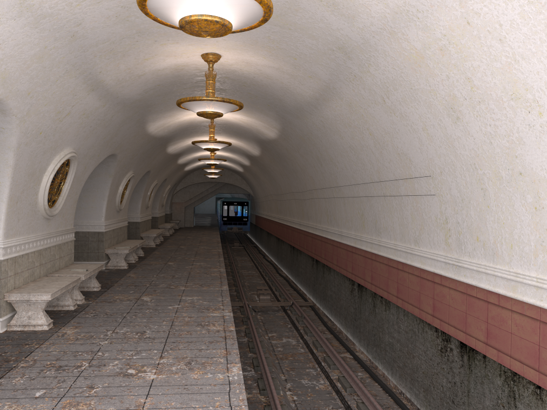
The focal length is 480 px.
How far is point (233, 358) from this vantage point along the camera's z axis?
18.2ft

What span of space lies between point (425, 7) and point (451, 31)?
29cm

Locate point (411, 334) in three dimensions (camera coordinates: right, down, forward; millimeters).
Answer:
(2005, 1883, 6977)

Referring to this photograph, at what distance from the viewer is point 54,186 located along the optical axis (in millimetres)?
7978

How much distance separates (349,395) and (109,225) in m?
8.43

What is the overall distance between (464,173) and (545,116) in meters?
1.49

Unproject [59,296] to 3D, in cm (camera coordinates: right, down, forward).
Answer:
(-349, 149, 780)

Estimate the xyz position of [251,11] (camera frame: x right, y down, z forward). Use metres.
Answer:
(-0.16, -1.41, 3.49)

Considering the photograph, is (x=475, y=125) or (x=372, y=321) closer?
(x=475, y=125)

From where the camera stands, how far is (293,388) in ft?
25.1

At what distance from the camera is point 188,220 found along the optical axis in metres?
33.3

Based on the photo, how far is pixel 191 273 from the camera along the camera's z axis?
12.0 meters

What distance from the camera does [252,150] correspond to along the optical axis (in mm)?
17232

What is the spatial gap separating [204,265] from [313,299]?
326 cm

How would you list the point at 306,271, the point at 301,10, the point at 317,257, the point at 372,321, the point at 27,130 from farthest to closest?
the point at 306,271 → the point at 317,257 → the point at 372,321 → the point at 27,130 → the point at 301,10

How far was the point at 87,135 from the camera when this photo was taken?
8362mm

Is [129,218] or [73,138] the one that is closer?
[73,138]

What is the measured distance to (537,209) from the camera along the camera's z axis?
4.04 meters

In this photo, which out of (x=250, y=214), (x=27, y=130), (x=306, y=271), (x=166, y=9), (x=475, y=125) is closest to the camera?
(x=166, y=9)

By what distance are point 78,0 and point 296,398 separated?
5.98 meters

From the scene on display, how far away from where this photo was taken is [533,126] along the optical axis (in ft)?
12.4

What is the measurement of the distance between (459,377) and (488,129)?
2992mm

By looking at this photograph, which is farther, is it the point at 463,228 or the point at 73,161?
the point at 73,161
